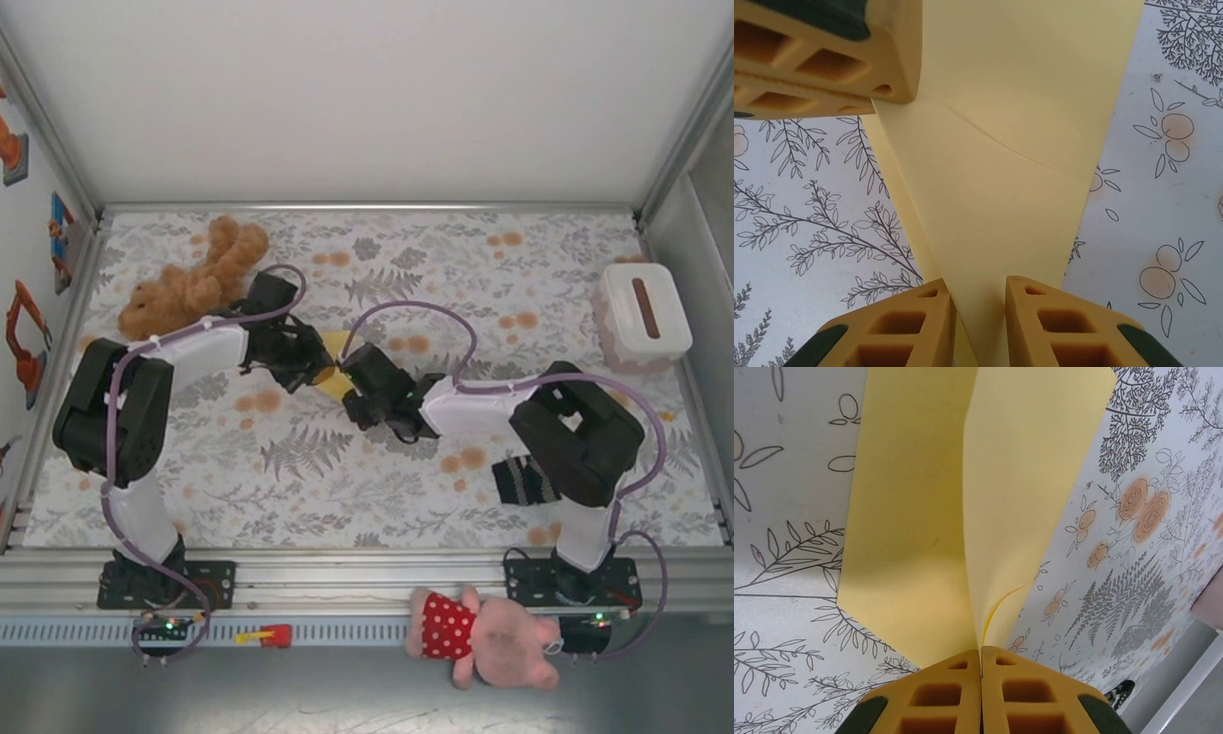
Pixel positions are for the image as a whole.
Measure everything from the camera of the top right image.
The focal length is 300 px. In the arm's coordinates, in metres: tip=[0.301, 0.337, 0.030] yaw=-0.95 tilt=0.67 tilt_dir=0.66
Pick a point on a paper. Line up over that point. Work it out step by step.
Paper: at (1016, 146)
Where the gripper would land: (981, 290)
Gap right in the picture ≈ 0.013 m
Gap up in the picture ≈ 0.051 m
Picture right, in the arm's axes = (cos(yaw), sin(yaw)) = (cos(-0.95), sin(-0.95)) = (0.582, -0.813)
Picture up, in the arm's axes = (-sin(yaw), cos(yaw)) = (0.813, 0.582)
Move = gap right * picture right + gap up * picture up = 0.013 * (0.582, -0.813) + 0.051 * (0.813, 0.582) = (0.049, 0.019) m
New position = tip + move = (0.301, 0.337) + (0.049, 0.019) = (0.350, 0.356) m
Distance to move = sqrt(0.049^2 + 0.019^2) = 0.053 m
Lined up to begin with (within 0.02 m)? 0.053 >= 0.02, so no
